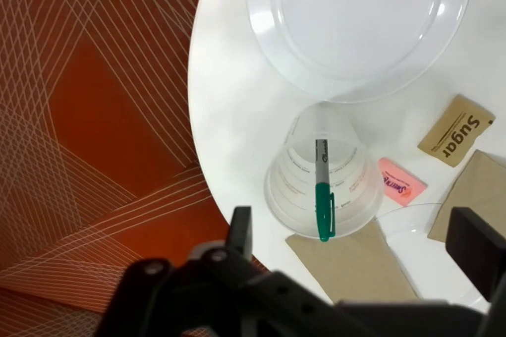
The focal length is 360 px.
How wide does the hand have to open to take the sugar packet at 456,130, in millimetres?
Roughly 45 millimetres
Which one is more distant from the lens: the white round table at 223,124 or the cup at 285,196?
The white round table
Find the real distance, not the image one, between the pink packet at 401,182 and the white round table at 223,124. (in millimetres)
Roughly 205 millimetres
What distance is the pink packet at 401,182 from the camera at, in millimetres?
Roughly 400 millimetres
